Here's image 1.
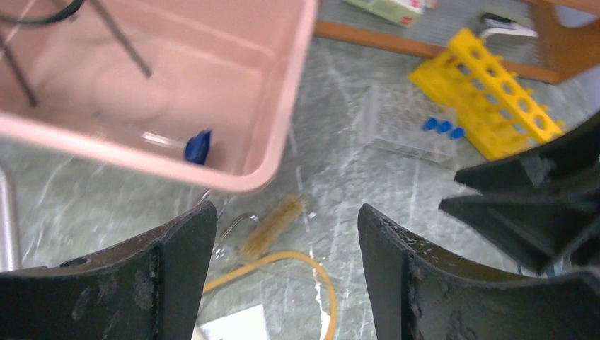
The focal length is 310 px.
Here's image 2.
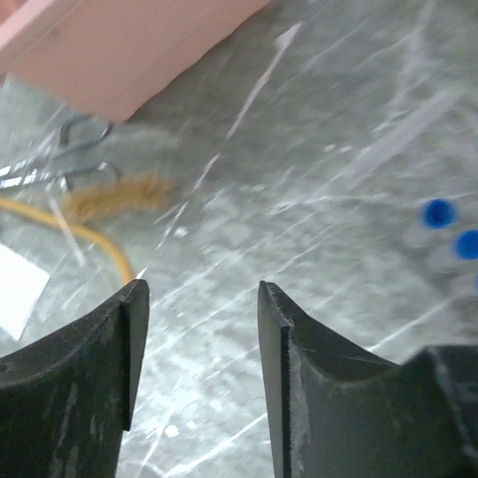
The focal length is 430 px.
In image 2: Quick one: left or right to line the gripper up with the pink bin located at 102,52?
Left.
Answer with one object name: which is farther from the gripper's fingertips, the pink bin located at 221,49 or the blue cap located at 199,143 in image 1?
The pink bin.
